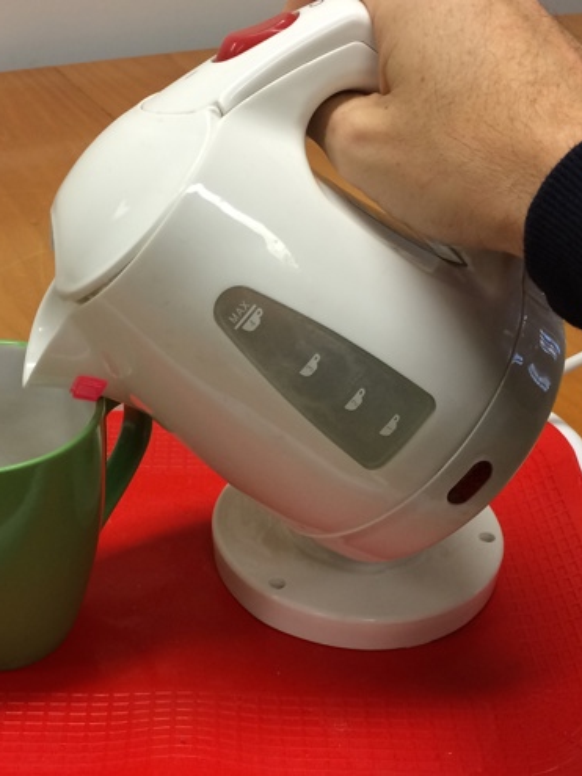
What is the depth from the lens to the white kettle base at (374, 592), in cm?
49.3
